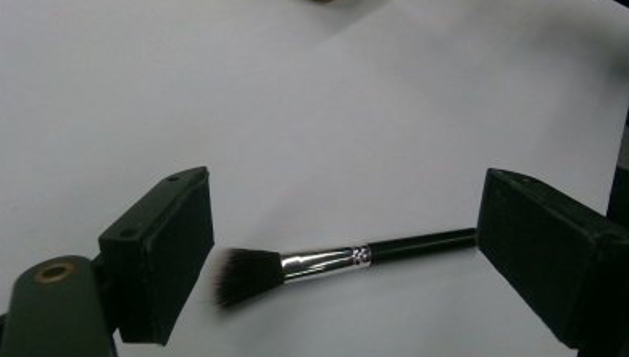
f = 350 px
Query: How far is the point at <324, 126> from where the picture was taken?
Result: Approximately 23.5 centimetres
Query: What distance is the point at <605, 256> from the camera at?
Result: Approximately 6.0 centimetres
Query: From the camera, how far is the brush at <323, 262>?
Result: Approximately 17.3 centimetres
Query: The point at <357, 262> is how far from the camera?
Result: Approximately 17.8 centimetres
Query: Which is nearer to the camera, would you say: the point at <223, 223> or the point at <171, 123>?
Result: The point at <223, 223>
